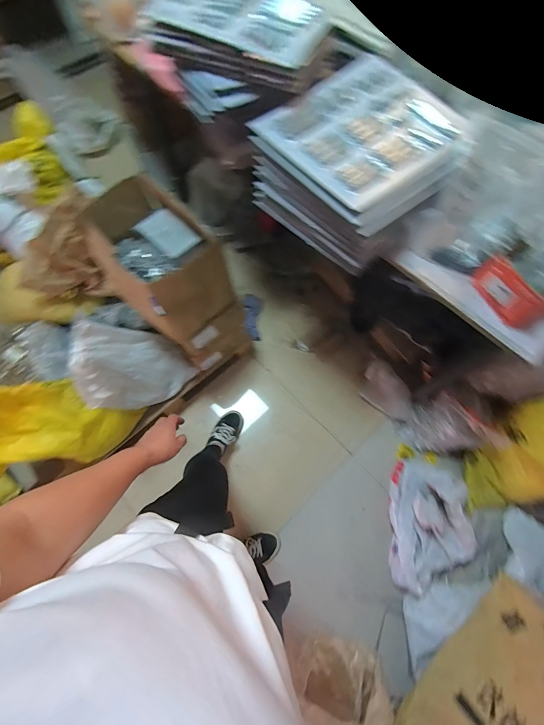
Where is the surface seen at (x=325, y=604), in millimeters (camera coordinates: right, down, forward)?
(203, 921, 1212)

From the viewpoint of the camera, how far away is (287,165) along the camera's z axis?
0.74 metres

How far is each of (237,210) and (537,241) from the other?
1.49 metres

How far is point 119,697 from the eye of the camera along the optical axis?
0.538 ft

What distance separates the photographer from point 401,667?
3.721ft

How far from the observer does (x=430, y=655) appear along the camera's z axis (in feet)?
3.55

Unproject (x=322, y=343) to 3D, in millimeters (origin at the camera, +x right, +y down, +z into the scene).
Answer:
(250, -94, 1581)

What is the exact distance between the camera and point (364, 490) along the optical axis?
137.3 centimetres

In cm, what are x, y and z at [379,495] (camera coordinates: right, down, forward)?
(46.0, 56.7, 135.7)

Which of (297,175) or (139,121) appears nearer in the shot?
(297,175)

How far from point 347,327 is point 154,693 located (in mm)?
1460

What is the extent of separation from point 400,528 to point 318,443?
45.5cm

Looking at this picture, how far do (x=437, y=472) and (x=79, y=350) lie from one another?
131.8cm

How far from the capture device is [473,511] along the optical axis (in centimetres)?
134.5

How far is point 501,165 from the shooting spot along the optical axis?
735 mm

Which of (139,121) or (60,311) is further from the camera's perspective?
(139,121)

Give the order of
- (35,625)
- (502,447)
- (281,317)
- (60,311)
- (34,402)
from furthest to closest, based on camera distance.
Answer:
(281,317), (60,311), (502,447), (34,402), (35,625)

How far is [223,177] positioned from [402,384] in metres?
1.37

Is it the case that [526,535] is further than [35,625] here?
Yes

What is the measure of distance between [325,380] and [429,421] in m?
0.48

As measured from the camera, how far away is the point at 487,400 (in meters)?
1.25

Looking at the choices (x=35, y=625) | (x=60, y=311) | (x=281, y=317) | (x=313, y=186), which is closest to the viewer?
(x=35, y=625)

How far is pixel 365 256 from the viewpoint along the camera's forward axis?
74.6 centimetres
